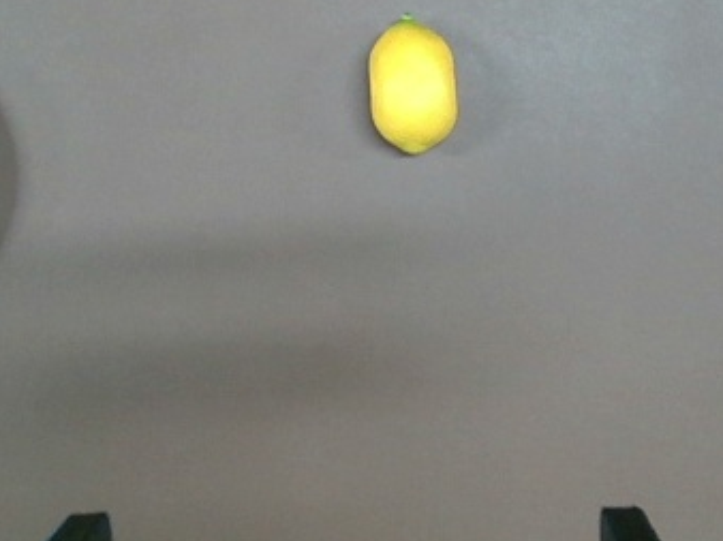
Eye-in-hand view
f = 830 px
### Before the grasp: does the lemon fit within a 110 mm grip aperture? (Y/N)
Y

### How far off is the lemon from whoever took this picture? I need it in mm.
540

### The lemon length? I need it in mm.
92

